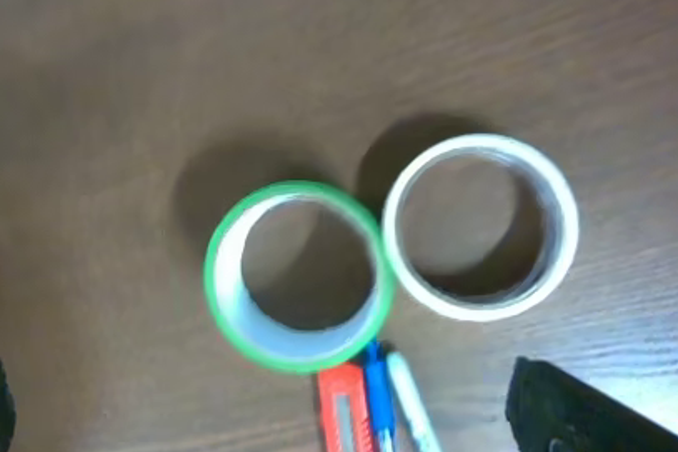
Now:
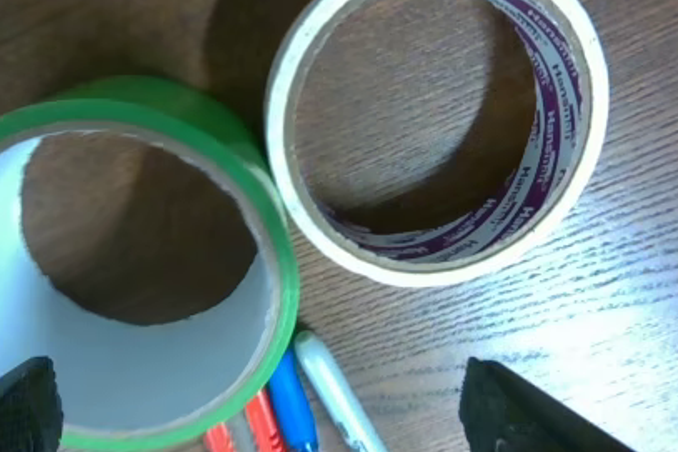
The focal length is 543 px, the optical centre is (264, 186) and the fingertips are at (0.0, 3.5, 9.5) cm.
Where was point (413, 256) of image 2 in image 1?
[465, 301]
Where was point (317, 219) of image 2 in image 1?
[411, 270]
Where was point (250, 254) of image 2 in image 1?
[366, 293]
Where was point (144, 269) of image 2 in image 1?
[301, 293]
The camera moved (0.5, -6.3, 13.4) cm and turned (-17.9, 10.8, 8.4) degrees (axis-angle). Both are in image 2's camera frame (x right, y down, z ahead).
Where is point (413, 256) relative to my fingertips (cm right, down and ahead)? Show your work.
In image 1: (465, 301)
Lens distortion: small
Without the rotation = (465, 301) rotated by (17.9, -10.8, -8.4) degrees = (355, 107)
Disparity in y = 107 − 256 = -149 px
Pixels from centre = 107 − 186 = -79 px
Depth = (focal length × move down − pixels from centre × move ahead) / disparity = (543 × (-6.3) − (-79) × 13.4) / (-149) = (-3420.9 − (-1058.6)) / (-149) = -2362.3 / (-149) = 15.9 cm
Right of the camera = (x − centre x) × depth / focal length = (413 − 264) × 15.9 / 543 = 4.4 cm
Down from the camera = (y − centre y) × depth / focal length = (256 − 186) × 15.9 / 543 = 2.0 cm
From the fingertips = (right, down, depth) − fingertips = (4.4, 2.0, 15.9) − (0.0, 3.5, 9.5) = (4.4, -1.5, 6.4) cm
Would the fingertips close on that exact spot? no
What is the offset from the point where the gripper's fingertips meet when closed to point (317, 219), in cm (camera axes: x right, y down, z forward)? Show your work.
In image 1: (411, 270)
Lens distortion: small
Without the rotation = (411, 270) rotated by (17.9, -10.8, -8.4) degrees = (303, 85)
Disparity in y = 85 − 219 = -134 px
Pixels from centre = 85 − 186 = -101 px
Depth = (focal length × move down − pixels from centre × move ahead) / disparity = (543 × (-6.3) − (-101) × 13.4) / (-134) = (-3420.9 − (-1353.4)) / (-134) = -2067.5 / (-134) = 15.4 cm
Right of the camera = (x − centre x) × depth / focal length = (317 − 264) × 15.4 / 543 = 1.5 cm
Down from the camera = (y − centre y) × depth / focal length = (219 − 186) × 15.4 / 543 = 0.9 cm
From the fingertips = (right, down, depth) − fingertips = (1.5, 0.9, 15.4) − (0.0, 3.5, 9.5) = (1.5, -2.6, 5.9) cm
Would the fingertips close on that exact spot? no
